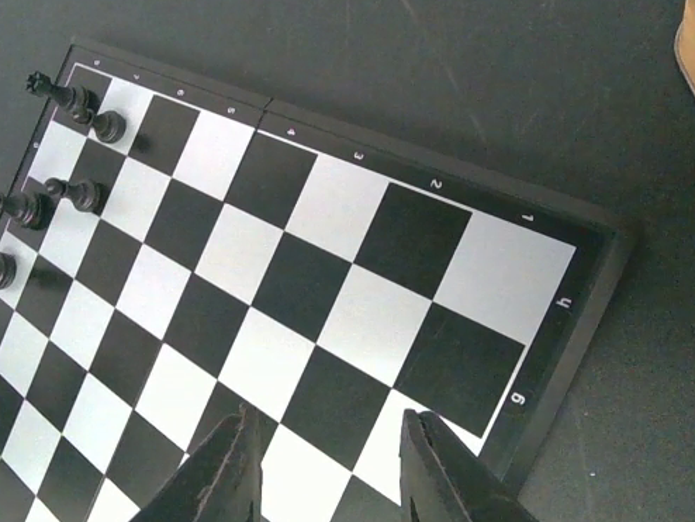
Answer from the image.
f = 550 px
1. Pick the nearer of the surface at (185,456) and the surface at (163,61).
The surface at (185,456)
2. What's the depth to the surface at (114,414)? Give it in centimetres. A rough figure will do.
About 23 centimeters
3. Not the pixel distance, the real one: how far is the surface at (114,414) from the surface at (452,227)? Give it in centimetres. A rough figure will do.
About 16 centimeters
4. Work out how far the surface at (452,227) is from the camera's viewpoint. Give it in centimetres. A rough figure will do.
About 18 centimeters
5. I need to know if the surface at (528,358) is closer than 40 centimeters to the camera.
Yes
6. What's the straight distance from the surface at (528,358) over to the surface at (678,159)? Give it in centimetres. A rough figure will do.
About 8 centimeters
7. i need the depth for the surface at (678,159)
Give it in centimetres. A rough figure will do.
About 17 centimeters
